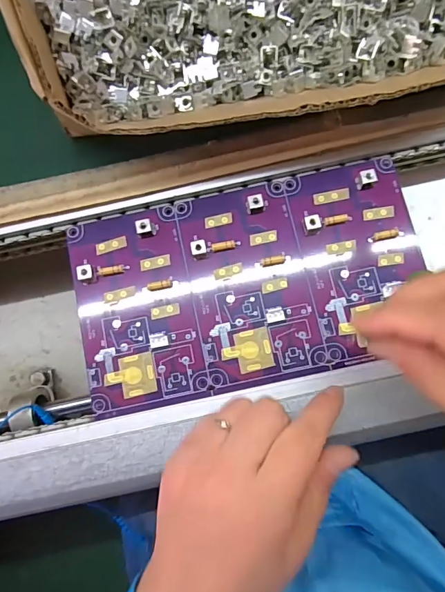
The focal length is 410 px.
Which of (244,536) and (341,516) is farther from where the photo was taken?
(341,516)

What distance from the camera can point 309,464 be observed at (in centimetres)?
19.7

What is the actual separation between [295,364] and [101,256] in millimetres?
161

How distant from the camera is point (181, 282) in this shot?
0.29 metres

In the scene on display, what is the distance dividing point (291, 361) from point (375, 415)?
6.3 centimetres

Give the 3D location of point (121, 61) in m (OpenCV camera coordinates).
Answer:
(-0.070, -0.163, 0.283)

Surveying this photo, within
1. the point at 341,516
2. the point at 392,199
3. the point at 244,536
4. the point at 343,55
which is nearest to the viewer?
the point at 244,536

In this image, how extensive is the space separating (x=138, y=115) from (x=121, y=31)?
0.192 ft

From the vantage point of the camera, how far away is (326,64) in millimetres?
280

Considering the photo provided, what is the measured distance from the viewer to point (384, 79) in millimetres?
269

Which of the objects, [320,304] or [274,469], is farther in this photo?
[320,304]

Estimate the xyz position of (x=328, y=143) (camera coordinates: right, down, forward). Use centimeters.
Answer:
(7.8, -11.2, 29.9)

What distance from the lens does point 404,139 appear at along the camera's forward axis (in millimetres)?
305

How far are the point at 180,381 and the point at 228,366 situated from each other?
3.5cm

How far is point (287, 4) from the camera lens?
27.9cm

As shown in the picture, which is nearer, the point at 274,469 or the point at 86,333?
the point at 274,469

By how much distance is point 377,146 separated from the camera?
0.30 m

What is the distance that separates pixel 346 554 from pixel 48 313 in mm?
352

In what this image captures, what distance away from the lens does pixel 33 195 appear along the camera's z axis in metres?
0.29

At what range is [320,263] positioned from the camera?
29.3 cm

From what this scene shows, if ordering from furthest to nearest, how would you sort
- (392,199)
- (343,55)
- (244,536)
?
(392,199), (343,55), (244,536)

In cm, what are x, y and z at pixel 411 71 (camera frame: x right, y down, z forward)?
(12.6, -15.0, 27.1)

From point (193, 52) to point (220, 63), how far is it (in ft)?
0.07
